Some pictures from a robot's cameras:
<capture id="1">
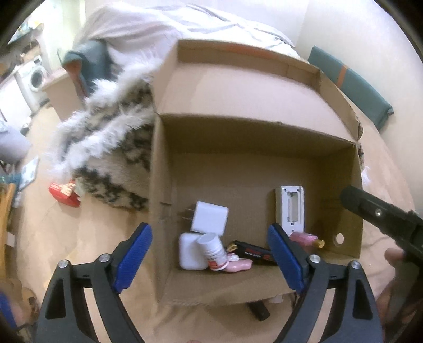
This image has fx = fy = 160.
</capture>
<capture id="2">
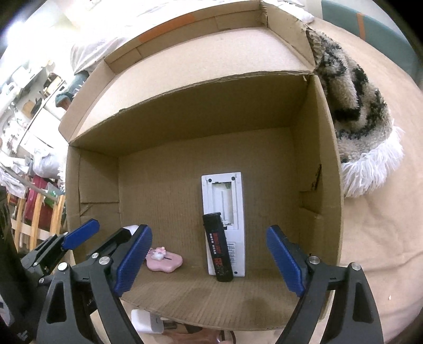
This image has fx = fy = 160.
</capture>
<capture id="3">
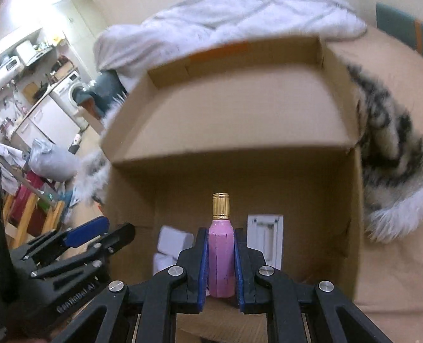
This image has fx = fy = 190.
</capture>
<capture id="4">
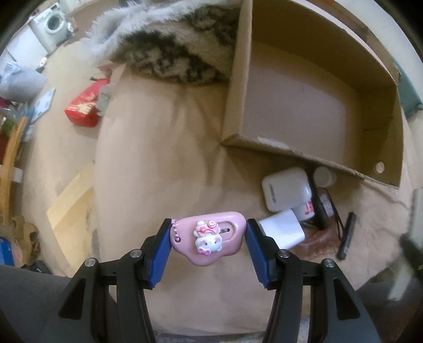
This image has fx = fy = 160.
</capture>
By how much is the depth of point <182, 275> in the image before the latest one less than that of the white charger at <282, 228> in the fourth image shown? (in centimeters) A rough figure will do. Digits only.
7
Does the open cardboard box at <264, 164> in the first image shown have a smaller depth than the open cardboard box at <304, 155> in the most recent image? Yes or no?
No
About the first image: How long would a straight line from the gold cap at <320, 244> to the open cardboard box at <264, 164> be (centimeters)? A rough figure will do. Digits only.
15
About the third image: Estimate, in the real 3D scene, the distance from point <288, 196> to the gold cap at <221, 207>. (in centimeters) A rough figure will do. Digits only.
15
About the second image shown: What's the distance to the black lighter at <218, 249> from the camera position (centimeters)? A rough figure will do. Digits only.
16
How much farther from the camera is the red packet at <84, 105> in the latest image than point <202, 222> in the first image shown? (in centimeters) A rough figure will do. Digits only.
36
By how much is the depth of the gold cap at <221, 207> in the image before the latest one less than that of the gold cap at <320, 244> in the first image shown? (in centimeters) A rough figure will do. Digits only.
4
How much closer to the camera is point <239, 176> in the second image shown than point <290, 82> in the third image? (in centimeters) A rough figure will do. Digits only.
4
